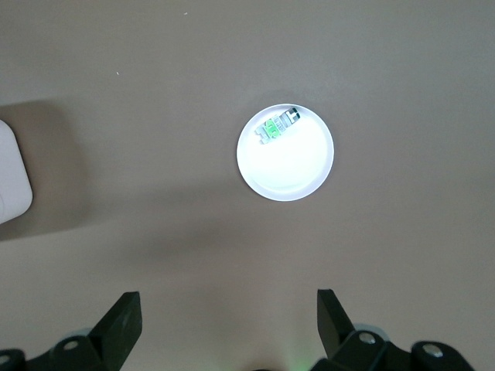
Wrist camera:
> What's the minimum gripper opening that fits around the plate at (x=290, y=166)? Tell me briefly.
7.4 inches wide.
> Based on this photo, what's the distance between the box at (x=11, y=174) and the green switch at (x=277, y=126)? Tell me briefly.
That's roughly 19.3 inches.
> Work out how far the plate at (x=290, y=166) is from the camera's viewpoint. Tell me briefly.
The plate at (x=290, y=166) sits about 23.3 inches away.
> Can you tell how far the box at (x=11, y=174) is from the camera? Tell me briefly.
21.2 inches or so.
